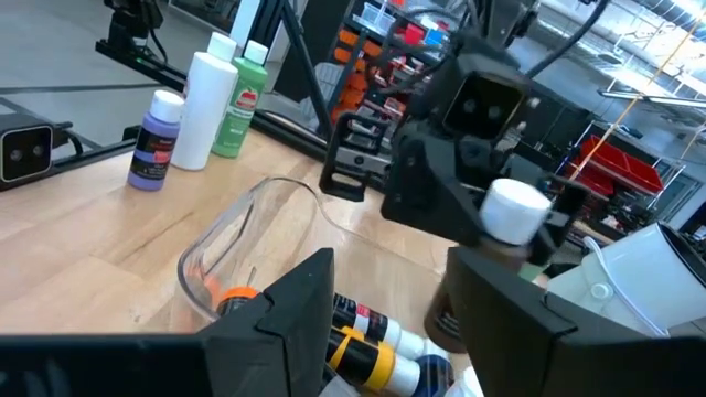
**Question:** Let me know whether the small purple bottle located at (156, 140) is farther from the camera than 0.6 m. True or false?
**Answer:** false

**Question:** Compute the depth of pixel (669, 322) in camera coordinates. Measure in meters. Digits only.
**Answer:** 0.384

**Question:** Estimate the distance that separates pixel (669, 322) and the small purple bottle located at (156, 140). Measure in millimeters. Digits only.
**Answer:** 565

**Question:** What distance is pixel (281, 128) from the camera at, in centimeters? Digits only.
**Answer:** 69.9

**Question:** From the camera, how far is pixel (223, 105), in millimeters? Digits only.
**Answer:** 426

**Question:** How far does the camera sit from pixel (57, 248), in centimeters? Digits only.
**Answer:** 25.9

